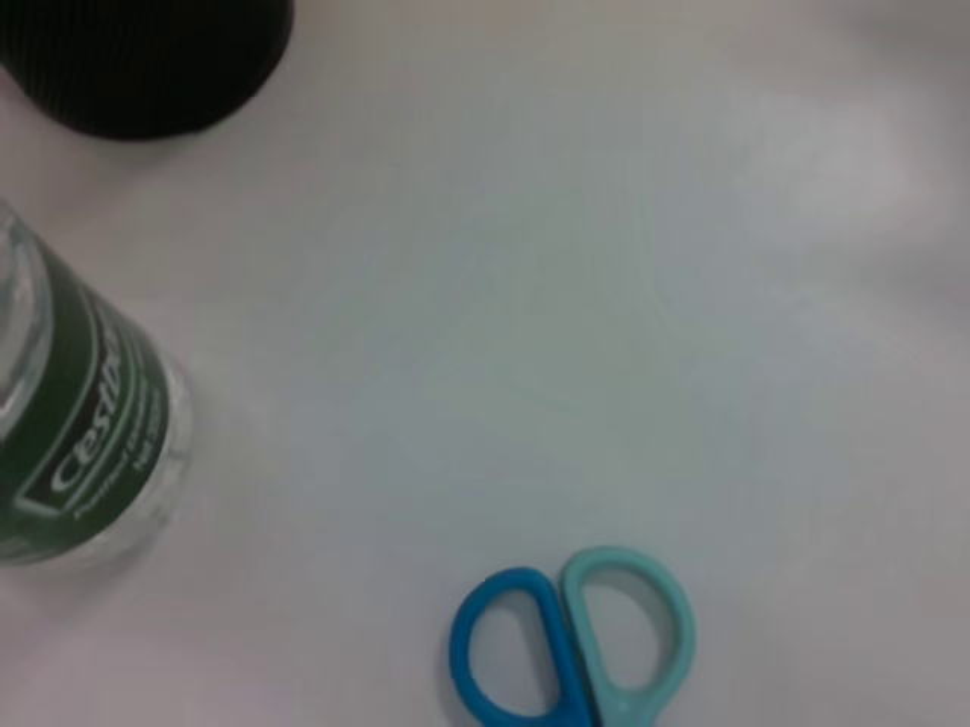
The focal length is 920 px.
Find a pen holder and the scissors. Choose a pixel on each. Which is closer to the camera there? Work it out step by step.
Pen holder: at (118, 68), depth ~ 22.2 cm
Scissors: at (614, 705), depth ~ 19.8 cm
Comparison: 19.8 < 22.2
Closer: scissors
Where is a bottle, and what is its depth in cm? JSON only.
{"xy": [96, 405], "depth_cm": 16.3}
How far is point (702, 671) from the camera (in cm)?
20.5
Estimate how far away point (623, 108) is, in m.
0.249
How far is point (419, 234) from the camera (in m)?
0.239
